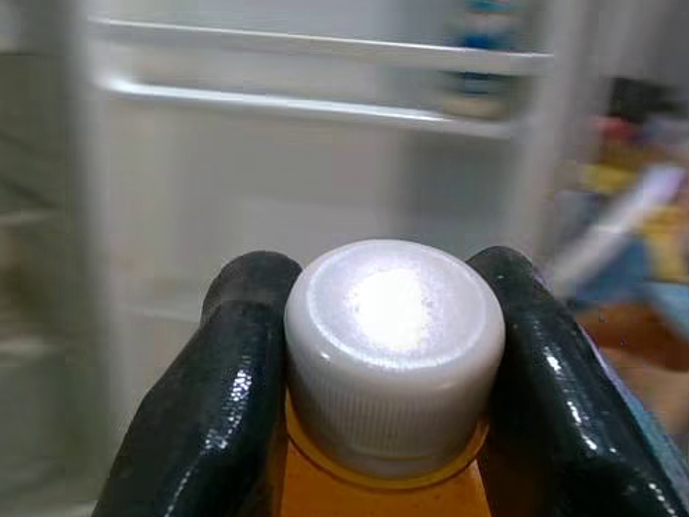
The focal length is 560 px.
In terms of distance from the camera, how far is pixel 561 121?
1.318 feet

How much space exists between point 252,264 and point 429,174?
41.3 centimetres

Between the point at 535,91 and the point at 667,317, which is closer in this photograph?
the point at 535,91

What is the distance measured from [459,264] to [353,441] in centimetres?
2.7

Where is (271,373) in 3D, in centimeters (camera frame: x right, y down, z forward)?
(-0.8, 1.3, 6.3)

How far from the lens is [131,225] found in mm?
531

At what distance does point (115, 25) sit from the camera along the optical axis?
0.417 metres

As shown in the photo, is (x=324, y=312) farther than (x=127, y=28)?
No

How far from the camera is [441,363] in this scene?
65mm

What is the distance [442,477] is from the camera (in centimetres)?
7.4

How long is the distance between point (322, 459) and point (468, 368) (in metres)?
0.023

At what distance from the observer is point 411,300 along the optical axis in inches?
2.80

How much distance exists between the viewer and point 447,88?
0.404 meters

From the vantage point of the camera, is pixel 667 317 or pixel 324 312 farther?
pixel 667 317

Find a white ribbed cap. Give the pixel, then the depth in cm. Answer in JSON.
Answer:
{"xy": [391, 382], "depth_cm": 6.4}

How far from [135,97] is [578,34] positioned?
328 mm

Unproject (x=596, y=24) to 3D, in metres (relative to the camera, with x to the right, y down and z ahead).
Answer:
(0.190, -0.177, 0.427)

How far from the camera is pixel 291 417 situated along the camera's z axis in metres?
0.073
